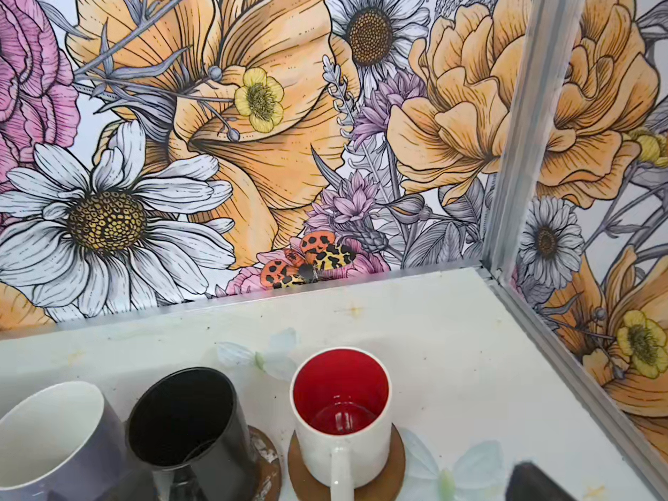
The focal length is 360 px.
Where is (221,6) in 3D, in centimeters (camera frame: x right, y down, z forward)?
(-11.9, -23.8, 39.7)

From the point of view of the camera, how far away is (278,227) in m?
0.532

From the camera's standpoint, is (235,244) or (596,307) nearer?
(596,307)

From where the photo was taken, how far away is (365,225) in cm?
55.3

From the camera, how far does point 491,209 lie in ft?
1.877

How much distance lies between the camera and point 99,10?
1.252 feet

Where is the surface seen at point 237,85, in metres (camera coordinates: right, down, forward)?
(-0.113, -0.178, 0.434)

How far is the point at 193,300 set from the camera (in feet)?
1.871

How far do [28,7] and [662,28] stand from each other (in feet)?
1.951

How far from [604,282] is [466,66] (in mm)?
292

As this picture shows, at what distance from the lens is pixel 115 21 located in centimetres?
38.8

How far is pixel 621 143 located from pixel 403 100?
23.9cm

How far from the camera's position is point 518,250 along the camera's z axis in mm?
568

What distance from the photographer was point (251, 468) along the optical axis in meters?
0.283

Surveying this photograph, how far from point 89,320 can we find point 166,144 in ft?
0.955

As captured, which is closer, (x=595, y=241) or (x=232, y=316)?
(x=595, y=241)

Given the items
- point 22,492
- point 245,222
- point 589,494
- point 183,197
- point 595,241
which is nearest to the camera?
point 22,492

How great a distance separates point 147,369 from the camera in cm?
43.7

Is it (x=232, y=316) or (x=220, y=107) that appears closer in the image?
(x=220, y=107)

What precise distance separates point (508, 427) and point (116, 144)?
0.528 meters

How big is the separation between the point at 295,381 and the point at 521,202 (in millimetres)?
426

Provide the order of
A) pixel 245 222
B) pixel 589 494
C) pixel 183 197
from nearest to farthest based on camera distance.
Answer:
1. pixel 589 494
2. pixel 183 197
3. pixel 245 222

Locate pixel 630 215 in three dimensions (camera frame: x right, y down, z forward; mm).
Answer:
(305, -32, 377)
